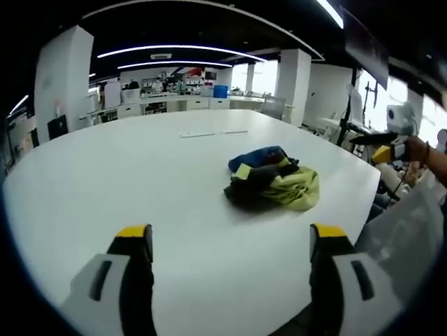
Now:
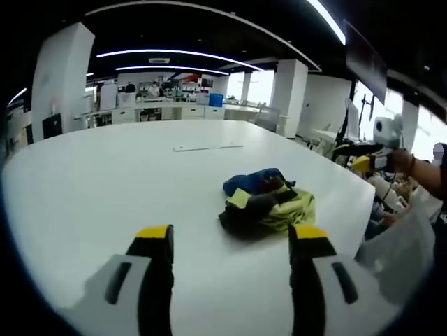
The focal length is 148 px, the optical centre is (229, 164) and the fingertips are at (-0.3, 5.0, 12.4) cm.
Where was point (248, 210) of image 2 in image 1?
[250, 182]
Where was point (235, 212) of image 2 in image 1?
[240, 186]
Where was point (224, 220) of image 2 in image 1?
[229, 193]
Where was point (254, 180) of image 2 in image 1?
[257, 156]
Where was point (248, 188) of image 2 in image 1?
[251, 163]
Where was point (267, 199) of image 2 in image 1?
[269, 171]
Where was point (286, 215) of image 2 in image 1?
[288, 187]
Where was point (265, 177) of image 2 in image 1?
[267, 153]
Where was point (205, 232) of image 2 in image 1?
[210, 207]
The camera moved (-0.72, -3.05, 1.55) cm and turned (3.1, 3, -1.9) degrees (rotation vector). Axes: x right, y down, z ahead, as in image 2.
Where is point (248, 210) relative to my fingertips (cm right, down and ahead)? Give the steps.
Same point in image 1: (250, 182)
Lens distortion: too large to triangulate
Depth ~ 21.8 cm
Right of the camera ~ 3.0 cm
Down from the camera ~ 7.1 cm
Offset = (right, down, depth) - fingertips = (3.0, 7.1, 21.8) - (-0.3, 5.0, 12.4) = (3.3, 2.1, 9.4) cm
Between the fingers? no
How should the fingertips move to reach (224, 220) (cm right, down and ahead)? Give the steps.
Same point in image 1: (229, 193)
Lens distortion: too large to triangulate
Depth ~ 24.3 cm
Right of the camera ~ -0.8 cm
Down from the camera ~ 9.6 cm
Offset = (right, down, depth) - fingertips = (-0.8, 9.6, 24.3) - (-0.3, 5.0, 12.4) = (-0.5, 4.6, 11.9) cm
Between the fingers? no
